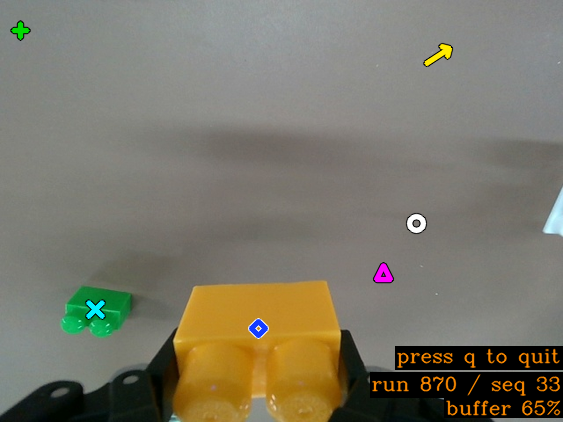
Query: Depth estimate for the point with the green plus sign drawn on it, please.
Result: Approx. 12.6 in.
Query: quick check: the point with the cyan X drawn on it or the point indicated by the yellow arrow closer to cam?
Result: The point indicated by the yellow arrow.
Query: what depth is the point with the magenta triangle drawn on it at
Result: Approx. 17.9 in.
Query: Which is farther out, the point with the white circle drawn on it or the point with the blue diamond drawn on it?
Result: The point with the white circle drawn on it.
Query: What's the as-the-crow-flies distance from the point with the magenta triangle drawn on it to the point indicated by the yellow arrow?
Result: Approx. 10.8 in.
